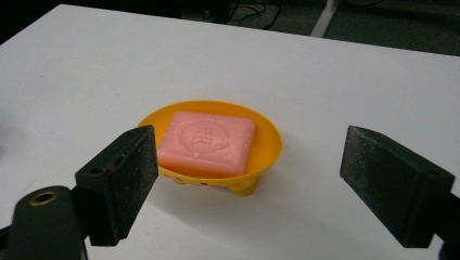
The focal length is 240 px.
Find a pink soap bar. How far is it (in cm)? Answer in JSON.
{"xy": [205, 145], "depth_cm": 18.9}
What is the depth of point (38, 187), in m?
0.253
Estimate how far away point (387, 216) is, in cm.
7.4
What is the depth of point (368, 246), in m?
0.182
